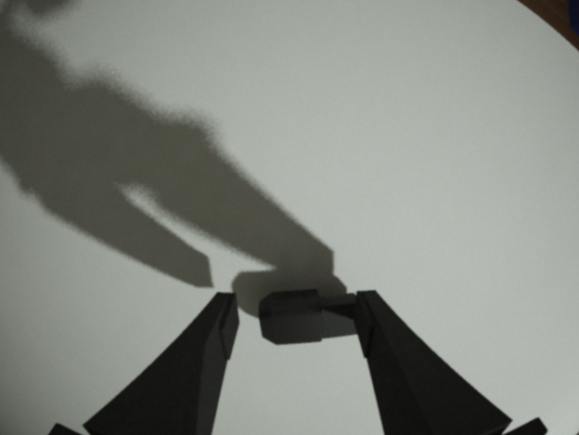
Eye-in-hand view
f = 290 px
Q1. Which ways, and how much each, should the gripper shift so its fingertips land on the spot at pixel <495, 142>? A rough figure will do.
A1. Right 10 cm, up 7 cm, forward 2 cm

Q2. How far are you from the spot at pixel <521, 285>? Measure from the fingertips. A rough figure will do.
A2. 15 cm

